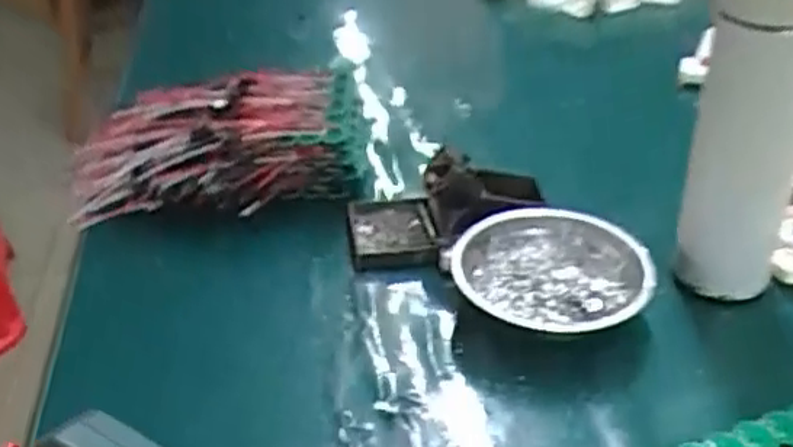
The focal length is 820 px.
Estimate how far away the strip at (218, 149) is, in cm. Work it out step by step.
Edge pixels: (76, 158), (364, 134)
True span ≈ 24.3 cm
Apparent span = sqrt((364 - 76)^2 + (158 - 134)^2) = 289 px
Depth = focal length * true span / apparent span = 820 * 24.3 / 289 = 68.9 cm
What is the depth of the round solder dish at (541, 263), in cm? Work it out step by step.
Edge pixels: (452, 248), (656, 288)
True span ≈ 13.7 cm
Apparent span = sqrt((656 - 452)^2 + (288 - 248)^2) = 208 px
Depth = focal length * true span / apparent span = 820 * 13.7 / 208 = 54.0 cm
